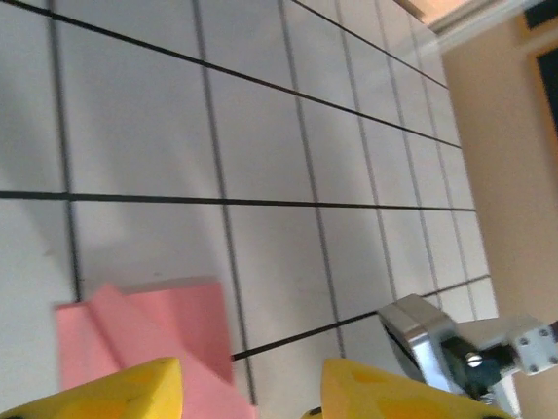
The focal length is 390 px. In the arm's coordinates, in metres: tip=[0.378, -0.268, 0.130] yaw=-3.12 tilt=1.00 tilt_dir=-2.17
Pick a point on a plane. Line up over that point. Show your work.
Plane: pixel (164, 326)
Where the gripper would land: (76, 363)
Offset right in the image ≈ 0.044 m
Offset up in the image ≈ 0.019 m
Image right, in the arm's axes = (cos(yaw), sin(yaw)) = (cos(-3.12), sin(-3.12)) = (-1.000, -0.022)
Image up, in the arm's axes = (-sin(yaw), cos(yaw)) = (0.022, -1.000)
Move = offset right · image right + offset up · image up = 0.044 · (-1.000, -0.022) + 0.019 · (0.022, -1.000) = (-0.044, -0.020) m
Target = tip + move = (0.378, -0.268) + (-0.044, -0.020) = (0.334, -0.288) m
Distance to move = √((-0.044)² + (-0.020)²) = 0.048 m
Lined up before the move (within 0.02 m)? 0.048 ≥ 0.02, so no
